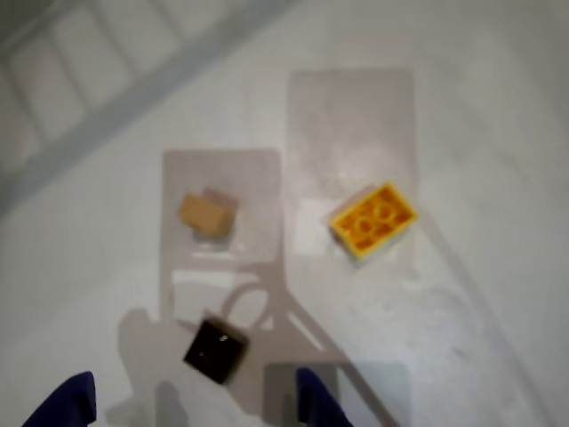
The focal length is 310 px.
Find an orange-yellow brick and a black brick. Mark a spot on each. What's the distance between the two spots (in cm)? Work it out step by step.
Orange-yellow brick: at (372, 220), depth ~ 10.4 cm
Black brick: at (216, 350), depth ~ 10.4 cm
Difference across the image ~ 6.8 cm
Depth difference = 10.4 - 10.4 = 0.0 cm
Total distance = sqrt(difference across the image**2 + depth difference**2) = sqrt(6.8**2 + 0.0**2) = 6.8 cm
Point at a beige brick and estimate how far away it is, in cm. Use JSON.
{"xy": [207, 214], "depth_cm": 10.5}
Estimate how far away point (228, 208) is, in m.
0.119
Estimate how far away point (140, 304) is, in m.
0.119
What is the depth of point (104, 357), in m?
0.118
